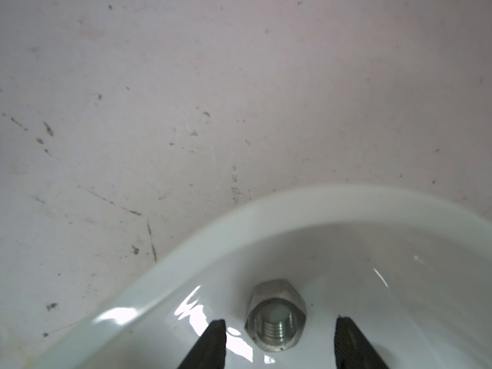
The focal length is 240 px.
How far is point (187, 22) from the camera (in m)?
0.095
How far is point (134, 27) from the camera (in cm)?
9.5
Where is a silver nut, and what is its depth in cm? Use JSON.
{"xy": [276, 309], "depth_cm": 9.7}
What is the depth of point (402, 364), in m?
0.113
